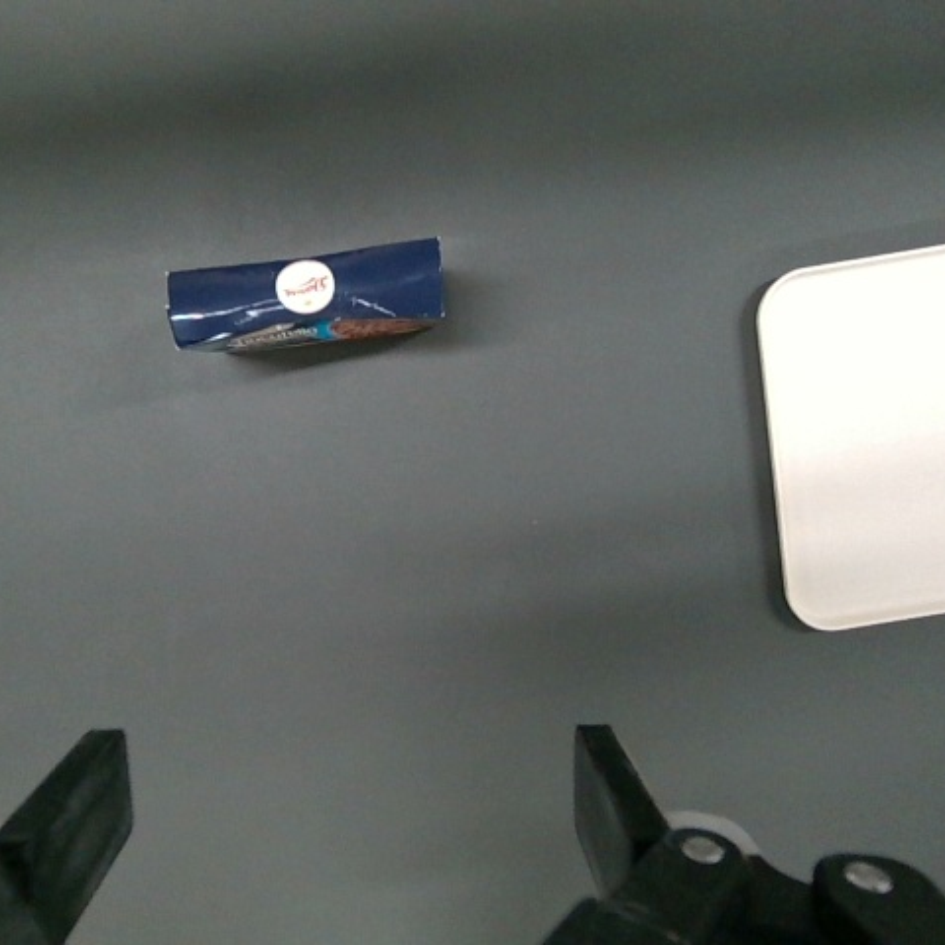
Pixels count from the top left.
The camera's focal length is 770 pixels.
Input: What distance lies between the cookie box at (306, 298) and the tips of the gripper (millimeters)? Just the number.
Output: 302
